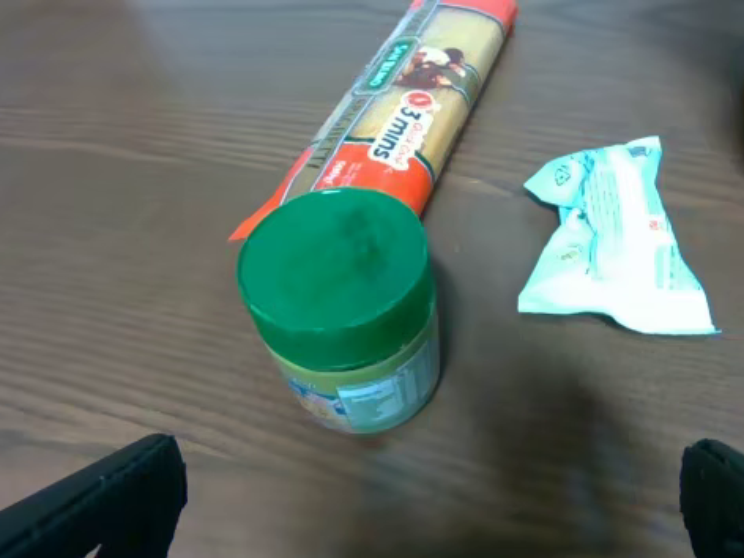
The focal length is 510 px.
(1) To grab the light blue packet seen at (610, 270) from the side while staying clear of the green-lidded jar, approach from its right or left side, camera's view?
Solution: right
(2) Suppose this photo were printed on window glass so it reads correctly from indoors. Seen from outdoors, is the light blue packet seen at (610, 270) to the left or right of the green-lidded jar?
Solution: left
